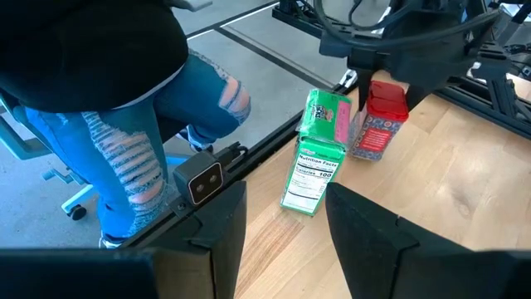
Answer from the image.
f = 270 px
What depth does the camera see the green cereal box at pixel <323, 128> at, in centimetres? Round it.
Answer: 23 cm
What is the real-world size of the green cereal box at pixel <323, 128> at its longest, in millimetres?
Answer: 134 mm
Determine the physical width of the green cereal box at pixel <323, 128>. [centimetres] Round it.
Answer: 4 cm
